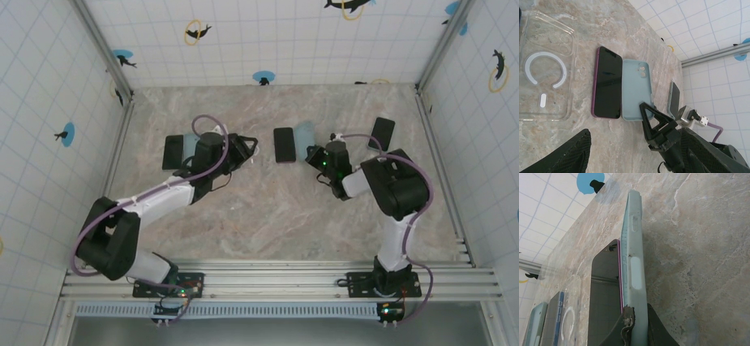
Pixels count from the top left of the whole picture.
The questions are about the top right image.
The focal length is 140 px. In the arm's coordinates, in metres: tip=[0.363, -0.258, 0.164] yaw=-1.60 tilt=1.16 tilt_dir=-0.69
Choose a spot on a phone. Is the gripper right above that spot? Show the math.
Phone: pixel (607, 83)
Going straight down, the gripper lands at: (538, 135)
Offset right in the picture ~ 0.104 m
Offset up in the picture ~ 0.101 m
Picture right, in the arm's axes = (cos(yaw), sin(yaw)) = (cos(-1.60), sin(-1.60)) = (-0.029, -1.000)
Picture up, in the arm's axes = (-sin(yaw), cos(yaw)) = (1.000, -0.029)
Move = offset right * picture right + offset up * picture up = 0.104 * (-0.029, -1.000) + 0.101 * (1.000, -0.029) = (0.098, -0.107) m
Target = tip + move = (0.363, -0.258) + (0.098, -0.107) = (0.461, -0.365) m
Distance to move = sqrt(0.098**2 + (-0.107)**2) = 0.145 m
Lined up (within 0.02 m)? 0.145 >= 0.02, so no
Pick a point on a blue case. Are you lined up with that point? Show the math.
Blue case: pixel (637, 87)
Going straight down, the gripper lands at: (538, 135)
Offset right in the picture ~ 0.191 m
Offset up in the picture ~ 0.113 m
Picture right, in the arm's axes = (cos(yaw), sin(yaw)) = (cos(-1.60), sin(-1.60)) = (-0.029, -1.000)
Picture up, in the arm's axes = (-sin(yaw), cos(yaw)) = (1.000, -0.029)
Move = offset right * picture right + offset up * picture up = 0.191 * (-0.029, -1.000) + 0.113 * (1.000, -0.029) = (0.107, -0.194) m
Target = tip + move = (0.363, -0.258) + (0.107, -0.194) = (0.470, -0.452) m
Distance to move = sqrt(0.107**2 + (-0.194)**2) = 0.222 m
Lined up (within 0.02 m)? 0.222 >= 0.02, so no
